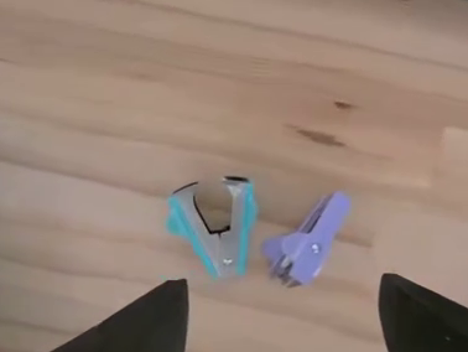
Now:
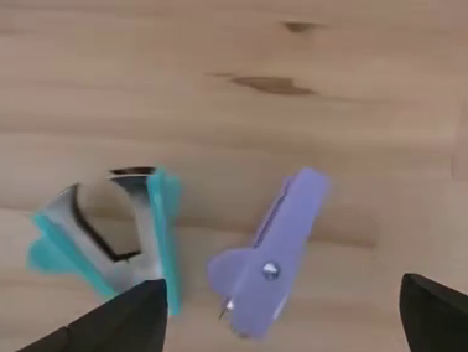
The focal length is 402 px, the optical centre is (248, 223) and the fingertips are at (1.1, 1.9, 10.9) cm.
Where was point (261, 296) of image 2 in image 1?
[309, 262]
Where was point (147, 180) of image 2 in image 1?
[245, 186]
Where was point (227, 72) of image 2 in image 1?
[295, 125]
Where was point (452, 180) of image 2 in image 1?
[423, 211]
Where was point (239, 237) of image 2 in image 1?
[284, 229]
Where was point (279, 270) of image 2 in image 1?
[320, 248]
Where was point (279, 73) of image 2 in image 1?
[326, 131]
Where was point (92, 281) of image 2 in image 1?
[195, 245]
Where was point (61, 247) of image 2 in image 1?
[183, 221]
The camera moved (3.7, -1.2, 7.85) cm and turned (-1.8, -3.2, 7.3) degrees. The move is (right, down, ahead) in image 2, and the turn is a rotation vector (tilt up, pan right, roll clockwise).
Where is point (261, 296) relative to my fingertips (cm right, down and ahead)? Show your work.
Match in image 1: (309, 262)
Lens distortion: small
Corrected for the turn = (309, 262) rotated by (1.8, 3.2, -7.3) degrees = (336, 240)
Shift in x = 336 − 261 = 75 px
Pixels from centre = 336 − 248 = 88 px
Depth = (focal length × move right − pixels from centre × move ahead) ÷ shift = (402 × 3.7 − 88 × 7.85) ÷ 75 = (1487.4 − 690.8) ÷ 75 = 796.6 ÷ 75 = 10.6 cm
Right of the camera = (x − centre x) × depth ÷ focal length = (261 − 248) × 10.6 ÷ 402 = 0.3 cm
Down from the camera = (y − centre y) × depth ÷ focal length = (296 − 223) × 10.6 ÷ 402 = 1.9 cm
Offset = (right, down, depth) − fingertips = (0.3, 1.9, 10.6) − (1.1, 1.9, 10.9) = (-0.8, 0.0, -0.3) cm
Between the fingers? yes
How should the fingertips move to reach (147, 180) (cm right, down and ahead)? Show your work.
Match in image 1: (245, 186)
Lens distortion: small
Corrected for the turn = (245, 186) rotated by (1.8, 3.2, -7.3) degrees = (262, 172)
Shift in x = 262 − 147 = 115 px
Pixels from centre = 262 − 248 = 14 px
Depth = (focal length × move right − pixels from centre × move ahead) ÷ shift = (402 × 3.7 − 14 × 7.85) ÷ 115 = (1487.4 − 109.9) ÷ 115 = 1377.5 ÷ 115 = 12.0 cm
Right of the camera = (x − centre x) × depth ÷ focal length = (147 − 248) × 12.0 ÷ 402 = -3.0 cm
Down from the camera = (y − centre y) × depth ÷ focal length = (180 − 223) × 12.0 ÷ 402 = -1.3 cm
Offset = (right, down, depth) − fingertips = (-3.0, -1.3, 12.0) − (1.1, 1.9, 10.9) = (-4.1, -3.2, 1.1) cm
Between the fingers? no
